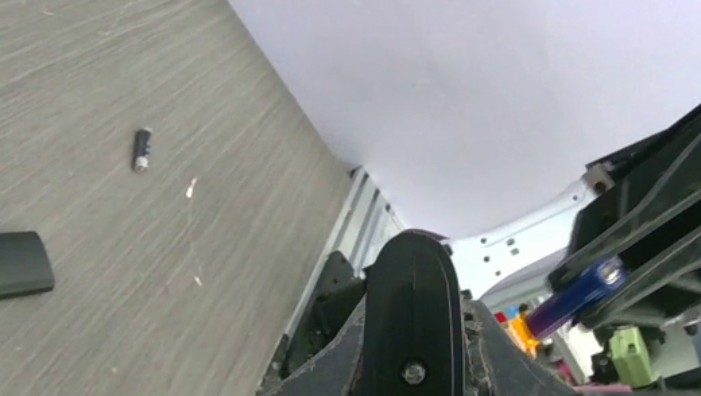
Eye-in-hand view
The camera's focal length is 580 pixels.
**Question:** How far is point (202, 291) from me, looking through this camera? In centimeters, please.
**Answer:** The depth is 49.2 centimetres.

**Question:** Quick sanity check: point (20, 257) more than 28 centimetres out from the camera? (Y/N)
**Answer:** Y

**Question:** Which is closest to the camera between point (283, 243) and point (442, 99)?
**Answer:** It's point (283, 243).

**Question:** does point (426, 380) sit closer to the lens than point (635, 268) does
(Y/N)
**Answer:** Y

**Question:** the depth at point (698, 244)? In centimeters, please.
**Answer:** The depth is 18.0 centimetres.

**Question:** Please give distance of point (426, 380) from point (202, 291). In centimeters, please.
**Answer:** roughly 43.7 centimetres

